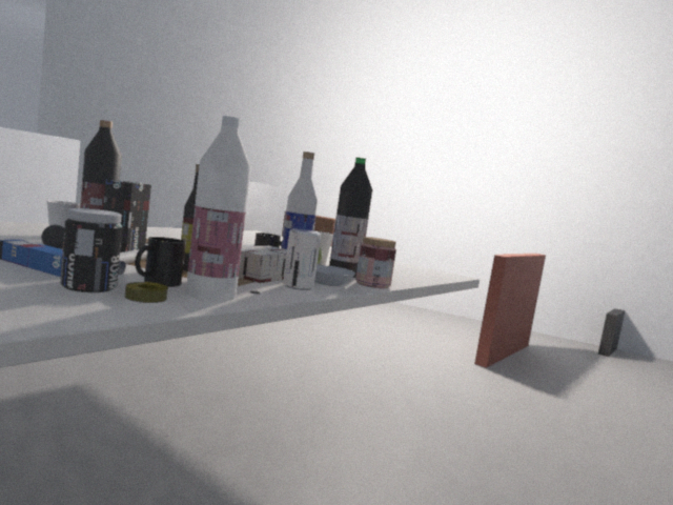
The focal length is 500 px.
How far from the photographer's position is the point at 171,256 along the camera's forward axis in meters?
0.886

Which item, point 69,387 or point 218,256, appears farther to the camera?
point 69,387

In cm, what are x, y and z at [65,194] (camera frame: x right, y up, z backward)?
(-128.3, 27.6, -229.6)

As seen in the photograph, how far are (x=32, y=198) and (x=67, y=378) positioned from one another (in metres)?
0.881

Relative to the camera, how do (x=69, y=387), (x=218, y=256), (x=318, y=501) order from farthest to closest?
(x=69, y=387), (x=318, y=501), (x=218, y=256)

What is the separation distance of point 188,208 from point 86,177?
0.340 meters

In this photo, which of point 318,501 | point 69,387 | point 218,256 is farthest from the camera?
point 69,387

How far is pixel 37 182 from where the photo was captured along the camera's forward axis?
218.5cm

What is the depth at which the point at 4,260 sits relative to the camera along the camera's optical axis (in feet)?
2.959

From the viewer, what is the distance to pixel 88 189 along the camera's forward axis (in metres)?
1.192

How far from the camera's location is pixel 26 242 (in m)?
0.919

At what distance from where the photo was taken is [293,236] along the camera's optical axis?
40.77 inches

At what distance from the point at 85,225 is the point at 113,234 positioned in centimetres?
4.3

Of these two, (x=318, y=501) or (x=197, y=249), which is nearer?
(x=197, y=249)

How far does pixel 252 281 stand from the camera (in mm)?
1059

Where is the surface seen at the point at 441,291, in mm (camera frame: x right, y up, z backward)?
(291, -111, -1433)

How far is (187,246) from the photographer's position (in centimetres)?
105.8

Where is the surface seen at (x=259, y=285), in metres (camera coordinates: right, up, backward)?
(-0.161, -0.068, -1.028)

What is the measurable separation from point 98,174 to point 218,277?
0.568 m

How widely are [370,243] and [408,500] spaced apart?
2.468ft

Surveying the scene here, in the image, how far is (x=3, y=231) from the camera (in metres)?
1.226

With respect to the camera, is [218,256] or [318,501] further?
[318,501]

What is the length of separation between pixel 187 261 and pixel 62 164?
5.227 ft
